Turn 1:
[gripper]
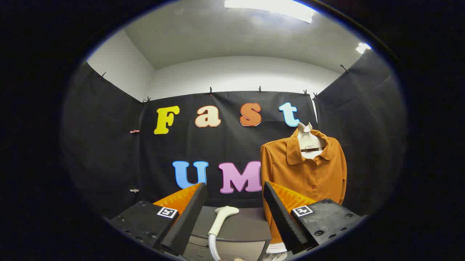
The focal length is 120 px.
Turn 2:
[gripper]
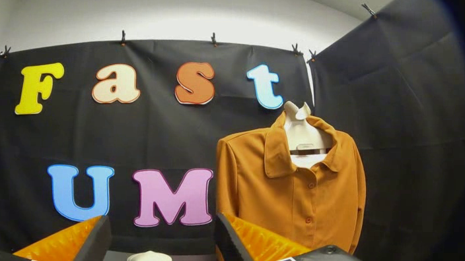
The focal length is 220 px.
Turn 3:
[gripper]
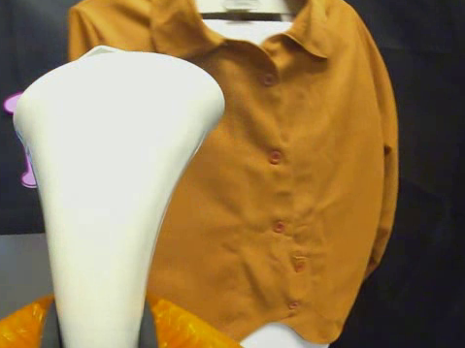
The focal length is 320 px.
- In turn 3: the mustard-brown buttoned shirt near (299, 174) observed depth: 33.8cm.
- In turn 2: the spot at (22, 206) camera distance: 57.5cm.
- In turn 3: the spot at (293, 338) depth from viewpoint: 41.4cm.
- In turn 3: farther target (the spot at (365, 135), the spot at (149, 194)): The spot at (365, 135).
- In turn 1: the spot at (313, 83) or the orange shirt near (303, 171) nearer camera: The orange shirt near (303, 171).
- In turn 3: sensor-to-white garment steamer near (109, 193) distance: 10.8cm.
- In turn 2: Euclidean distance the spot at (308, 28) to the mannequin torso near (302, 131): 142.9cm.
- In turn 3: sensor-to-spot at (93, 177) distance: 10.7cm.
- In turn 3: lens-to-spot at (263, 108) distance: 31.2cm.
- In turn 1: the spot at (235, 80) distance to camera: 119.7cm.
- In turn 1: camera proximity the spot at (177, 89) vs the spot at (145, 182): The spot at (145, 182).
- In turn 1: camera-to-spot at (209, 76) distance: 122.7cm.
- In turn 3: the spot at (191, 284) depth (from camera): 35.2cm.
